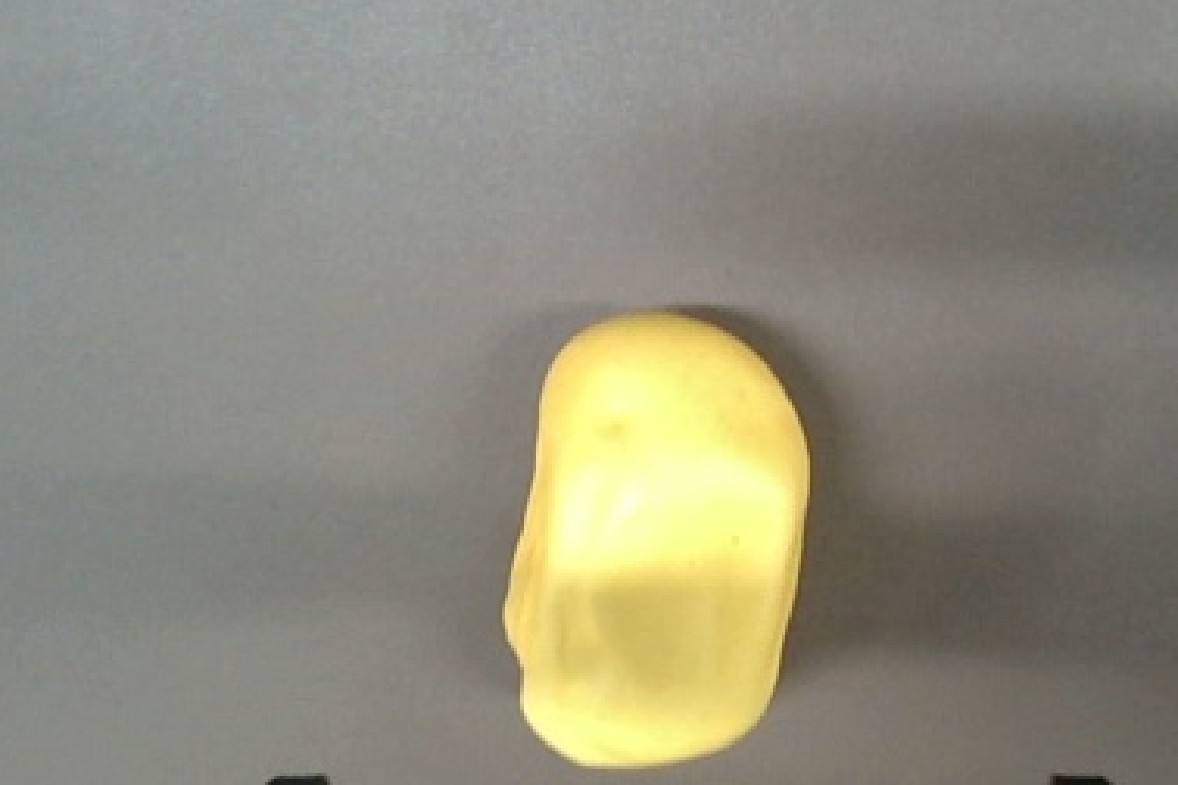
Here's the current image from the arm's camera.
> Planning a pinch grasp: is the yellow oblong potato narrower than the 4 cm finger gap? Reply YES or NO.
NO
